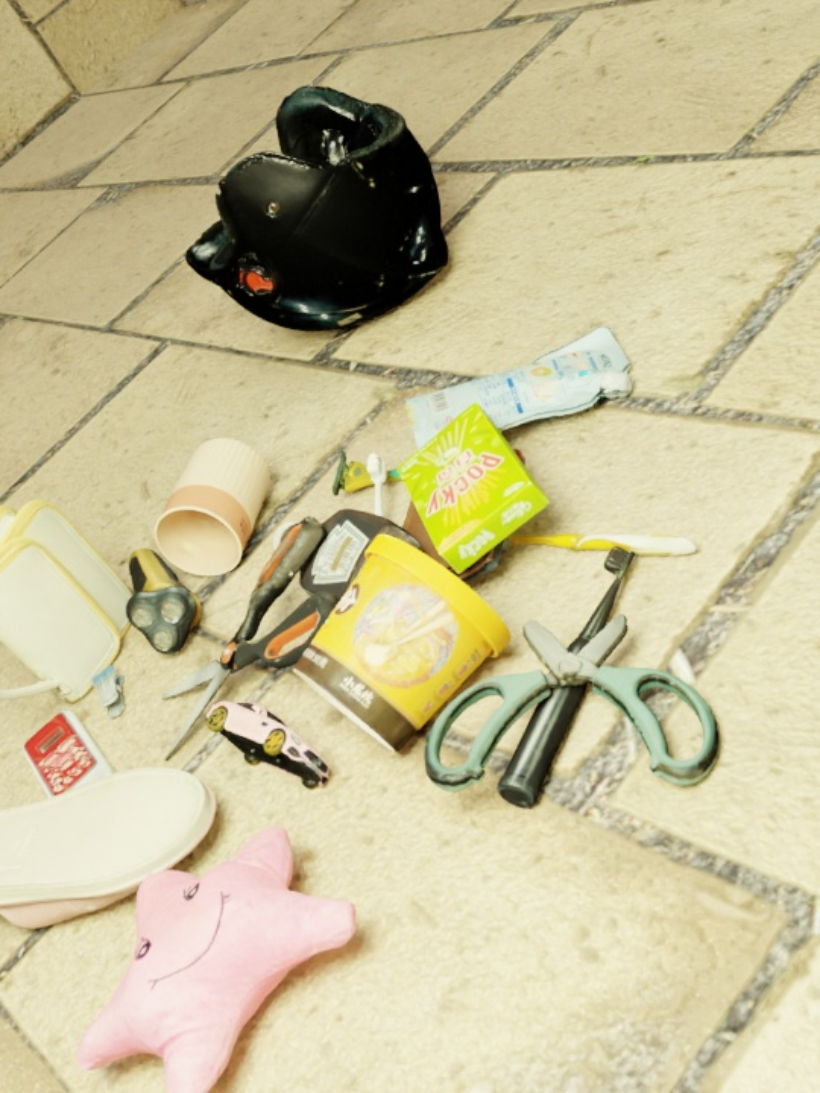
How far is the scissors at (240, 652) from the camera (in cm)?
109.4
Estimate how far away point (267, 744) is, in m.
0.998
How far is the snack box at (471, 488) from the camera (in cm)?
106.2
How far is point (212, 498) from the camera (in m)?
1.254
